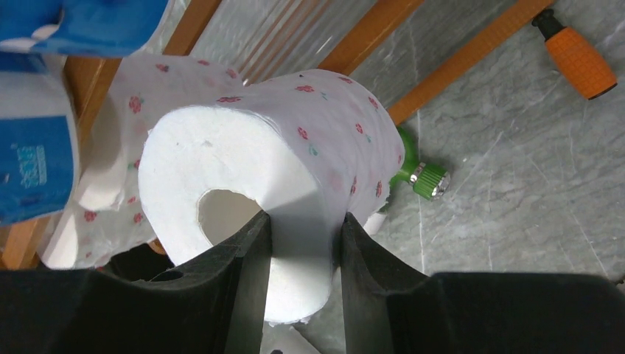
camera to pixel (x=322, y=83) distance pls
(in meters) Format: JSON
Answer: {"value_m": 0.17}
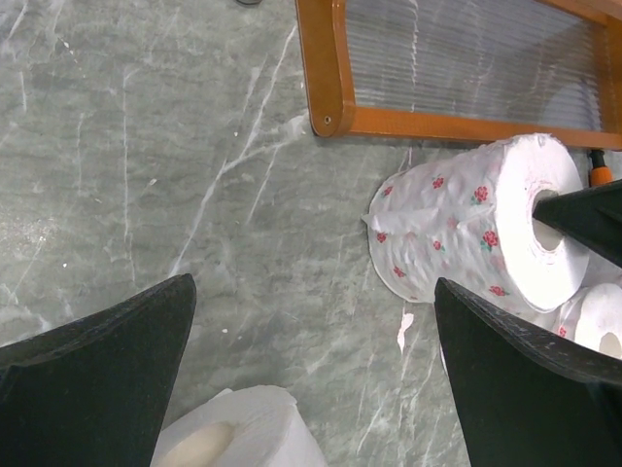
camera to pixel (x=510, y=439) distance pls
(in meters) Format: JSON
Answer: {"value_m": 0.09}
